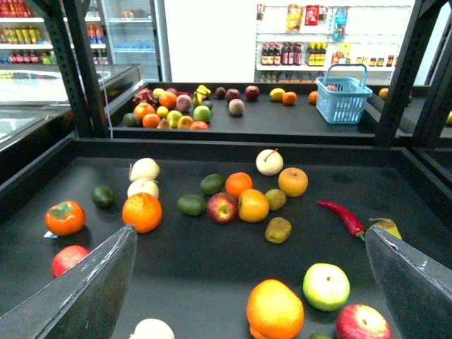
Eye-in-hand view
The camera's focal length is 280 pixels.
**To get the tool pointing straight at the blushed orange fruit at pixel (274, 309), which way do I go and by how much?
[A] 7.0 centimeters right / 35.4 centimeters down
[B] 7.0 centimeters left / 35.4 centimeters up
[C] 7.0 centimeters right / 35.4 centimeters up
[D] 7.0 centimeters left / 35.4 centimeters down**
A

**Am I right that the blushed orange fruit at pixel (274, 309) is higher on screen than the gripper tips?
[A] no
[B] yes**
A

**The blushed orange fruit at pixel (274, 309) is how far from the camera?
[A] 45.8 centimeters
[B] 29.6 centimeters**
A

